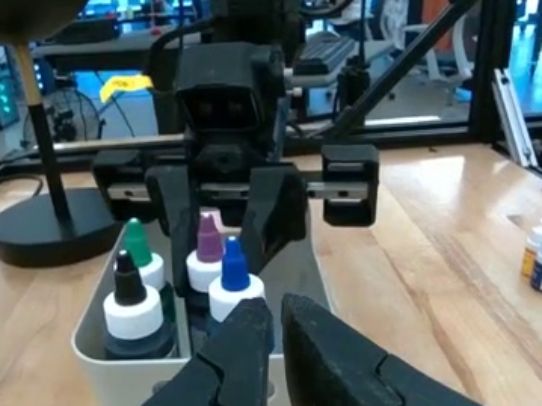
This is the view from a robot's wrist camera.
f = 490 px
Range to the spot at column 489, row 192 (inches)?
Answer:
approximately 23.0 inches
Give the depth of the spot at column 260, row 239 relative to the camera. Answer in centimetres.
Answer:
approximately 27.8 centimetres
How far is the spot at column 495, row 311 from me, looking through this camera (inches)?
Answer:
approximately 14.8 inches
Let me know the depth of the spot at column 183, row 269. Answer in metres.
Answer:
approximately 0.268 metres
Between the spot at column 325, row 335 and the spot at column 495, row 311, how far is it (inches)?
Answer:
approximately 13.2 inches
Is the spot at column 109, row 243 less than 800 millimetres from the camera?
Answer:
yes
